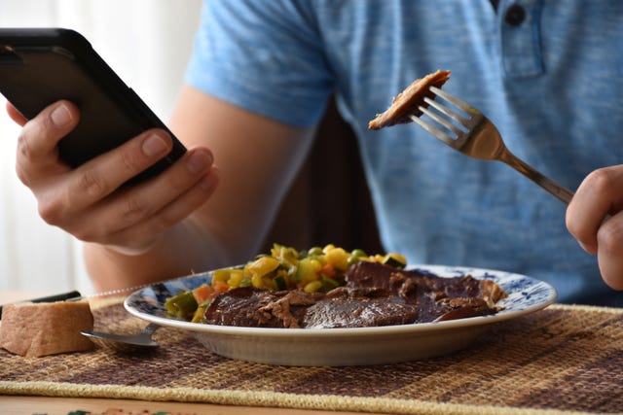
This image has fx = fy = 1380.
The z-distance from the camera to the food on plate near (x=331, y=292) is 84.7 cm.
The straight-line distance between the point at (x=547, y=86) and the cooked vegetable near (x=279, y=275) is 34.9 cm.
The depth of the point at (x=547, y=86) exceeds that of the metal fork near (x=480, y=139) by 28.2 cm.
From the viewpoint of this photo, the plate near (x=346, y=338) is 76.9 cm away.
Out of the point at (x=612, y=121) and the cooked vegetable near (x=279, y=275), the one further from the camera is the point at (x=612, y=121).
